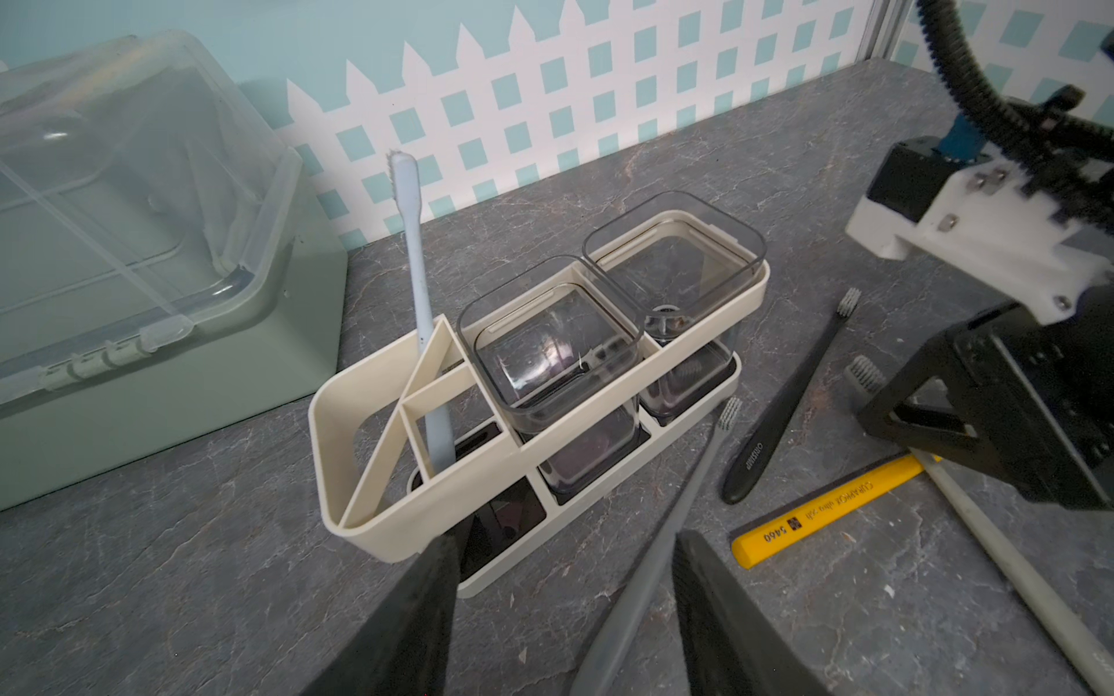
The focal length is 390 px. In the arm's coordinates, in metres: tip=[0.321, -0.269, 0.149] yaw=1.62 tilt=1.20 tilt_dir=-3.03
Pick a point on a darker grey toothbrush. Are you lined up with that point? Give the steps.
Darker grey toothbrush: pixel (639, 594)
Where the gripper would land if lowered vertically: (610, 635)
Error right in the picture ≈ 0.017 m
Error up in the picture ≈ 0.015 m
Picture right, in the arm's axes = (cos(yaw), sin(yaw)) = (cos(1.62), sin(1.62)) = (-0.049, 0.999)
Picture up, in the arm's axes = (-sin(yaw), cos(yaw)) = (-0.999, -0.049)
Move = error right × picture right + error up × picture up = 0.017 × (-0.049, 0.999) + 0.015 × (-0.999, -0.049) = (-0.016, 0.016) m
Goal = tip + move = (0.321, -0.269) + (-0.016, 0.016) = (0.305, -0.253) m
Distance to move = √((-0.016)² + 0.016²) = 0.023 m
Lined up (within 0.02 m)? 0.023 ≥ 0.02, so no
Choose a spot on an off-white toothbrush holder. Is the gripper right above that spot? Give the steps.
Off-white toothbrush holder: pixel (543, 448)
Where the gripper would land if lowered vertically: (610, 635)
Error right in the picture ≈ -0.017 m
Error up in the picture ≈ 0.051 m
Picture right, in the arm's axes = (cos(yaw), sin(yaw)) = (cos(1.62), sin(1.62)) = (-0.049, 0.999)
Picture up, in the arm's axes = (-sin(yaw), cos(yaw)) = (-0.999, -0.049)
Move = error right × picture right + error up × picture up = -0.017 × (-0.049, 0.999) + 0.051 × (-0.999, -0.049) = (-0.050, -0.019) m
Goal = tip + move = (0.321, -0.269) + (-0.050, -0.019) = (0.271, -0.288) m
Distance to move = √((-0.050)² + (-0.019)²) = 0.053 m
Lined up (within 0.02 m)? 0.053 ≥ 0.02, so no
